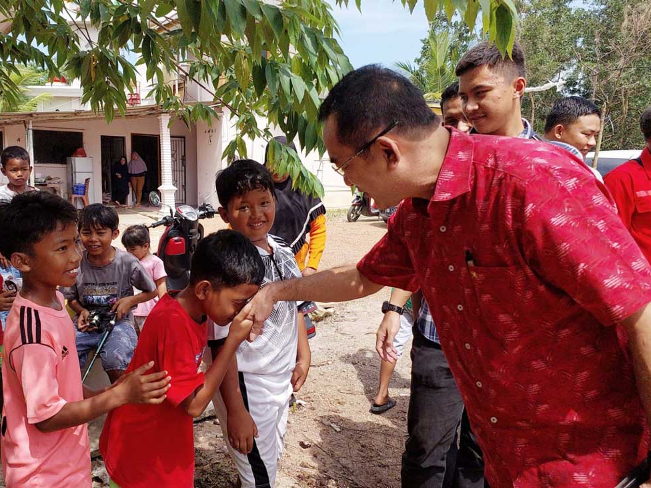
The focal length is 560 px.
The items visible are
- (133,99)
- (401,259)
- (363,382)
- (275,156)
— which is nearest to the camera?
(401,259)

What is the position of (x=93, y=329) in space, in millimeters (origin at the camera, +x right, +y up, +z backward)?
(-1362, -502, -3278)

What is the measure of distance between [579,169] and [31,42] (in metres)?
3.17

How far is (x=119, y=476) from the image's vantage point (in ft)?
6.35

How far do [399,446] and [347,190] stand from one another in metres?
16.4

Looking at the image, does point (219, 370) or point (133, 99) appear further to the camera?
point (133, 99)

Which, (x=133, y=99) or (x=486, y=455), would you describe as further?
(x=133, y=99)

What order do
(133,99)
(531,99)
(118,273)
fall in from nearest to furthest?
(118,273), (133,99), (531,99)

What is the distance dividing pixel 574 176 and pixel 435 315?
54cm

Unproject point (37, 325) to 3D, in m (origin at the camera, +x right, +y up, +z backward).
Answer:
(-0.96, -0.27, -1.86)

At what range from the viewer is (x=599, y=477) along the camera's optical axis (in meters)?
1.30

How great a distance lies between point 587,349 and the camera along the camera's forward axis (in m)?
1.27

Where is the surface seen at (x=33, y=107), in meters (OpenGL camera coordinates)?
(-9.92, 4.66, -19.02)

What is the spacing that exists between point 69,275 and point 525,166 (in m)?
1.62

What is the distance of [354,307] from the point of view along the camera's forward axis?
684 cm

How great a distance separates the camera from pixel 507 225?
1261 mm

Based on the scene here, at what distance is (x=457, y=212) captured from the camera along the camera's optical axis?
1359 mm

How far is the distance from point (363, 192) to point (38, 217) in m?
1.24

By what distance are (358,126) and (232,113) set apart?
1.72m

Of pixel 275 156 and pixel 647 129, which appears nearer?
pixel 275 156

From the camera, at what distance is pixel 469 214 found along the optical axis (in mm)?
1337

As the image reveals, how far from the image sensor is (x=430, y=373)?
2.50 metres

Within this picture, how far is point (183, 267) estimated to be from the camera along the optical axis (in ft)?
14.0
